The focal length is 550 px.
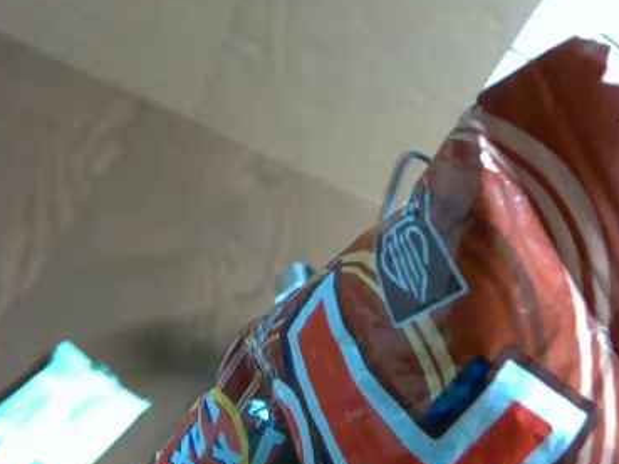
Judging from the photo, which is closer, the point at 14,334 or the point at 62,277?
the point at 14,334

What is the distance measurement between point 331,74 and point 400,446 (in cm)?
86.5

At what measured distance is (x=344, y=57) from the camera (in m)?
0.868

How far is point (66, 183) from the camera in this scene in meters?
0.620

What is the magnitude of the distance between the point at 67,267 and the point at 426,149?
2.086 ft

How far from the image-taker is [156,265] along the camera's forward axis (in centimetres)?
57.9

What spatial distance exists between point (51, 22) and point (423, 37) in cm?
56.4

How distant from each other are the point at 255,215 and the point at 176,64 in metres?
0.292

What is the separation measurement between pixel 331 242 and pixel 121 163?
30.8 cm

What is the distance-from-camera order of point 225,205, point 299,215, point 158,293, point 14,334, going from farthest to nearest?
point 299,215
point 225,205
point 158,293
point 14,334

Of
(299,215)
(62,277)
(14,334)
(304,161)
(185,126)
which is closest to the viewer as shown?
(14,334)

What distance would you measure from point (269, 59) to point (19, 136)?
15.18 inches

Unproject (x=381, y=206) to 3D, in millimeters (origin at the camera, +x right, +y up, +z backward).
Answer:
(135, 46, -1014)

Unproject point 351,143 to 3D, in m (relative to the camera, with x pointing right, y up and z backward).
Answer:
(0.073, 0.152, -0.943)

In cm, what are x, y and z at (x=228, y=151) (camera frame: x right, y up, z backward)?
(-12.9, 12.9, -89.2)

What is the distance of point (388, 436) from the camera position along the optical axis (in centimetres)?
6.2

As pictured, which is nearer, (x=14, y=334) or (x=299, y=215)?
(x=14, y=334)

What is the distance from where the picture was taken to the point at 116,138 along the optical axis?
75.3cm

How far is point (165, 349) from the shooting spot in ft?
1.611

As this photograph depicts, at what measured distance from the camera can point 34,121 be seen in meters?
0.690

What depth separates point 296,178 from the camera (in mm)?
936

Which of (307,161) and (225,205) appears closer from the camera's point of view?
(225,205)

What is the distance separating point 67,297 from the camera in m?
0.488
